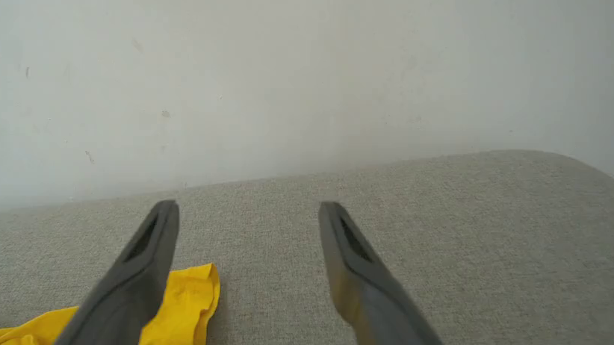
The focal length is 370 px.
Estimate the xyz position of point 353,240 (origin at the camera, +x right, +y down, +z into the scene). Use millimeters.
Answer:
(11, 17, 96)

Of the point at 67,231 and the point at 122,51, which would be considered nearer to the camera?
the point at 67,231

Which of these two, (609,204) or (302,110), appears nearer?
(609,204)

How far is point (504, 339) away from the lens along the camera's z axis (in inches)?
8.47

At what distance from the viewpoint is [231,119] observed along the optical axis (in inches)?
17.69

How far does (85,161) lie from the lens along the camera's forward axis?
1.526 feet

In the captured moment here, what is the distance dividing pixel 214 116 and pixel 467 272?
0.317 metres

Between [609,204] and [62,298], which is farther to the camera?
[609,204]

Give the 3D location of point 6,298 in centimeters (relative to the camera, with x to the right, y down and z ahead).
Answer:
(-22.2, 9.5, 24.3)

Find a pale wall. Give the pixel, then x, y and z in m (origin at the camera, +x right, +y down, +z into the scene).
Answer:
(253, 31), at (-0.058, -0.153, 0.393)

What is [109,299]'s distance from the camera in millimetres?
67

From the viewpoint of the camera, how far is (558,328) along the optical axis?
22.1cm

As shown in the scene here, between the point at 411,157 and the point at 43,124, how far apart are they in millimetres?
478

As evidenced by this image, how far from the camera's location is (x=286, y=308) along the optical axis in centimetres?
23.2

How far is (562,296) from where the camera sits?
9.43 inches

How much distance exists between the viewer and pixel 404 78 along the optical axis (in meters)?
0.439

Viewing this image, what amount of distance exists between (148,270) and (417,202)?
0.277m

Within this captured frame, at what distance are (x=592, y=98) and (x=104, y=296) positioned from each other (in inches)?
21.95
